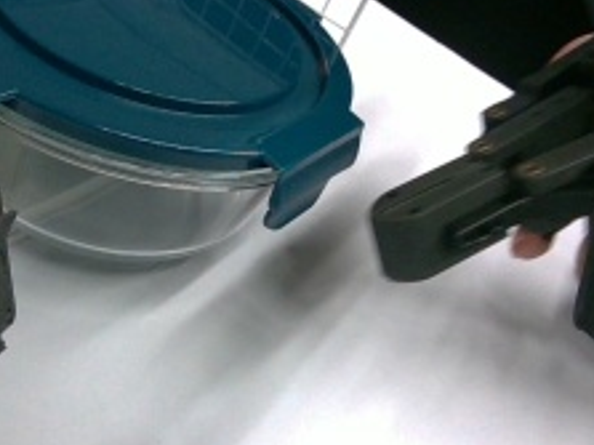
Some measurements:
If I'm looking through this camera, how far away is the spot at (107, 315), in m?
Around 0.196 meters.

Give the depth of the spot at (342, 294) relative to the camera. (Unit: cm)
Around 25.5 centimeters.

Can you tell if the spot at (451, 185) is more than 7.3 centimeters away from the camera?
Yes.

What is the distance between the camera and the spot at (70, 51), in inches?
Around 6.6 inches.

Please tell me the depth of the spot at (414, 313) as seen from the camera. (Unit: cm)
Around 26.7 centimeters.

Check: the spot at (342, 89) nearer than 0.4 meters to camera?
Yes.

